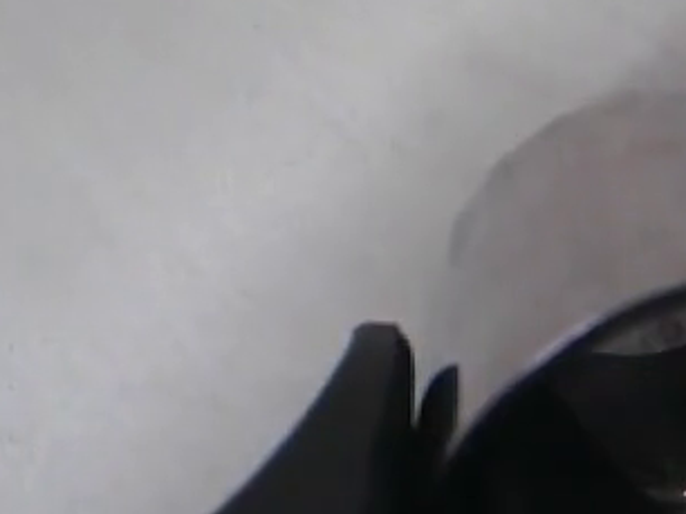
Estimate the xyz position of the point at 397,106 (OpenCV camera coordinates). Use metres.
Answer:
(0.009, -0.025, 0.184)

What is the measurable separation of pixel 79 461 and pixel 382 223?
0.068 meters

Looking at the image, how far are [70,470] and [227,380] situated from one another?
3.3 centimetres

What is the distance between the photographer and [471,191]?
0.602ft

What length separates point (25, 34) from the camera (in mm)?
194

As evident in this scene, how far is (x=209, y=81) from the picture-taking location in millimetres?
189

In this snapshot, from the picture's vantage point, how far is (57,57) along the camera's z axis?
19.3 cm

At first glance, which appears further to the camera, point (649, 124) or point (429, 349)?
point (649, 124)

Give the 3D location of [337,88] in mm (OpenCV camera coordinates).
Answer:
(-1, -28, 185)

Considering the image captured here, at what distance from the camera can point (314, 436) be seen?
93mm

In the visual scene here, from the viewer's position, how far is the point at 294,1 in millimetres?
184

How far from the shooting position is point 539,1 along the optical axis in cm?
17.7

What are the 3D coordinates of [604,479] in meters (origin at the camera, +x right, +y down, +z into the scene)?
(0.020, 0.017, 0.087)

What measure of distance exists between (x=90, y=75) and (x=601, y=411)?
102 millimetres

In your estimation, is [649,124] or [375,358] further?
[649,124]

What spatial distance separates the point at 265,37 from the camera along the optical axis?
0.186 m

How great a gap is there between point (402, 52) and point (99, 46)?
0.053 m

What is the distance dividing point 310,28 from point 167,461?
0.259ft

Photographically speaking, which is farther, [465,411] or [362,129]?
[362,129]

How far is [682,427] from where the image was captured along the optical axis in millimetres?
167

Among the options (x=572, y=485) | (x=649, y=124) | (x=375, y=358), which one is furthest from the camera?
(x=649, y=124)

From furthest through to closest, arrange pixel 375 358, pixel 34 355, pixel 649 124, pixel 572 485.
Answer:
pixel 34 355 > pixel 649 124 > pixel 375 358 > pixel 572 485
